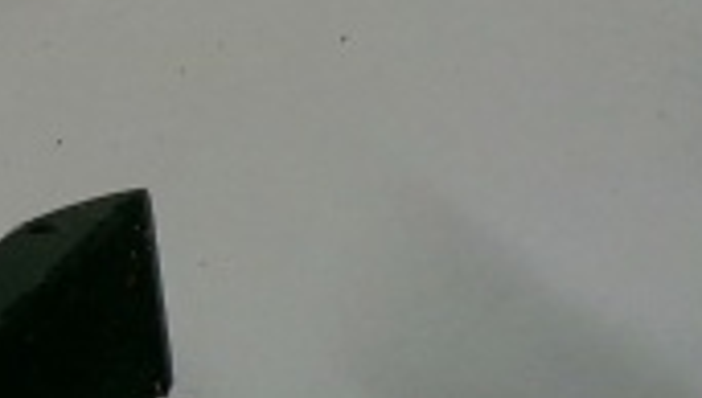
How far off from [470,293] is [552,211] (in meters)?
0.017

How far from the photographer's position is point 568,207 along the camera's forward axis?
12.9 centimetres

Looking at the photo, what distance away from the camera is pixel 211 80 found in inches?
6.69

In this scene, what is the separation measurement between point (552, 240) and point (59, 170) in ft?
0.304

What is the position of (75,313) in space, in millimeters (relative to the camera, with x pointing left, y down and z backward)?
(23, 10, -81)

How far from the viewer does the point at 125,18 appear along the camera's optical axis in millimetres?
188

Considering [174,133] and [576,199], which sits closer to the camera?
[576,199]

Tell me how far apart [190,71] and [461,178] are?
0.062 metres

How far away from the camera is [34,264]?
0.079 meters

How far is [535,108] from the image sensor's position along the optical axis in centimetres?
14.0

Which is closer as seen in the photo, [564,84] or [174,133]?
[564,84]

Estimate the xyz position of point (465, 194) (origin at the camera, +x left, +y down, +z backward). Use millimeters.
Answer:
(-18, -1, -137)

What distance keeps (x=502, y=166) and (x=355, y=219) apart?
0.025 m

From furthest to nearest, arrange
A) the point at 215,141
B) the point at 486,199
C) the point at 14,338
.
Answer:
the point at 215,141
the point at 486,199
the point at 14,338

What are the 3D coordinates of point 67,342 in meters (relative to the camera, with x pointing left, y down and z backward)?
(0.023, 0.012, -0.079)

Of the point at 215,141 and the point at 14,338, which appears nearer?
the point at 14,338

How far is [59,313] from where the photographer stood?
7.8cm

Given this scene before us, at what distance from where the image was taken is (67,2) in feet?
0.649

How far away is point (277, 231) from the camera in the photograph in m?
0.146

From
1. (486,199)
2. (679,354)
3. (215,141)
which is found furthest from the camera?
(215,141)

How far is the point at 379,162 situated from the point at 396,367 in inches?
1.39

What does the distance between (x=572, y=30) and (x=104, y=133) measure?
0.087 m

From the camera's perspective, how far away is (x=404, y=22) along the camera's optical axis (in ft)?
0.525
